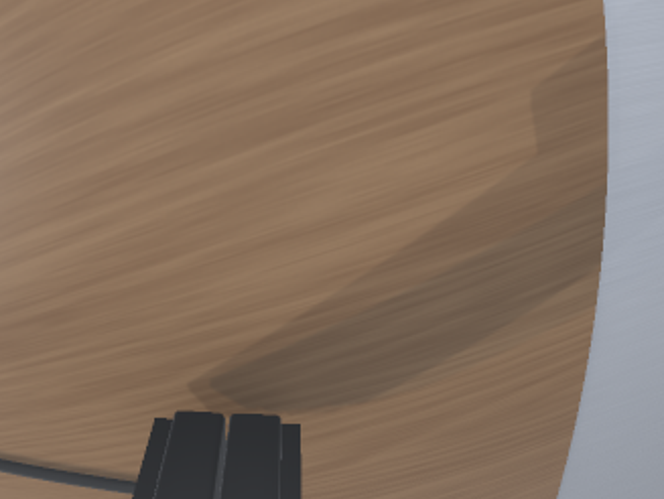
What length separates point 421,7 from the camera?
0.204ft

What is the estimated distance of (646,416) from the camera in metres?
0.16

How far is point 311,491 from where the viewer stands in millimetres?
151

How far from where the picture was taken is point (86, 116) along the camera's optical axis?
65mm

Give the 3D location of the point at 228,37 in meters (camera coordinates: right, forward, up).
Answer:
(-0.012, 0.061, 0.026)

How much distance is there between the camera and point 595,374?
13.2 centimetres

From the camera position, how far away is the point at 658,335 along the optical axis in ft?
0.41

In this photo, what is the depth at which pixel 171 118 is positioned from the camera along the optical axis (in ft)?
0.22

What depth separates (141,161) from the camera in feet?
0.23

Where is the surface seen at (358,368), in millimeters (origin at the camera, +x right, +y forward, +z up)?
(6, 110, -24)

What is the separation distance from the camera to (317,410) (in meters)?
0.12
